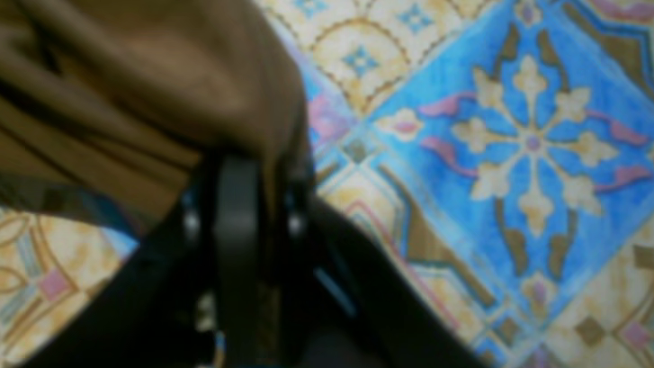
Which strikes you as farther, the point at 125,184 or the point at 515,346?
the point at 515,346

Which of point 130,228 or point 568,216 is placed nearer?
point 130,228

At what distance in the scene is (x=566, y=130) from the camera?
19.3cm

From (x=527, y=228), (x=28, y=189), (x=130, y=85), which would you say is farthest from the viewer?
(x=527, y=228)

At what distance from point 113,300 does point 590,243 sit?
0.165 m

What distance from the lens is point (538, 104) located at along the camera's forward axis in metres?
0.195

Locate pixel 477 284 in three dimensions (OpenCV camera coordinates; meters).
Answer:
(0.048, 0.033, 0.167)

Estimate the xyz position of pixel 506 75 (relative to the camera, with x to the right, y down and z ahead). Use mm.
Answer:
(64, -39, 196)

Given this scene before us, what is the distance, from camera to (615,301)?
176 millimetres

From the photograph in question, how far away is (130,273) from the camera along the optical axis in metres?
0.074

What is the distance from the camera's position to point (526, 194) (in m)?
0.182

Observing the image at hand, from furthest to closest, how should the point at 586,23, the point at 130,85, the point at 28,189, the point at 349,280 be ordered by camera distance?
1. the point at 586,23
2. the point at 28,189
3. the point at 130,85
4. the point at 349,280

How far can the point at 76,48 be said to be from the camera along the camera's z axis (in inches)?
4.77

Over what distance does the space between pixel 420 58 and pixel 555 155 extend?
0.192 feet

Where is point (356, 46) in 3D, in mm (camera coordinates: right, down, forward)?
(10, -49, 186)

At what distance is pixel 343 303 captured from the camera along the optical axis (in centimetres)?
7.7

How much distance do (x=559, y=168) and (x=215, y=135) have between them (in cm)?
12.8

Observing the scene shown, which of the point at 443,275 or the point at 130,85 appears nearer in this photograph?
the point at 130,85

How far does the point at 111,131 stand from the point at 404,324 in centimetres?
9.2

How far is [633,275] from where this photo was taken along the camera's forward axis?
18.1 centimetres

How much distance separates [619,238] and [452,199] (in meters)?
0.060

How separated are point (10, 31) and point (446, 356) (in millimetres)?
128

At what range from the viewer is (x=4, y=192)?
0.462 feet
